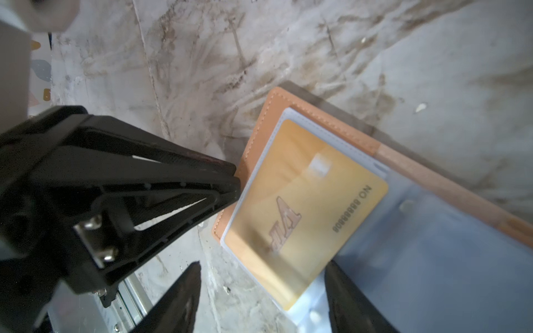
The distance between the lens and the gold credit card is 9 cm.
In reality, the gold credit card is 5 cm wide.
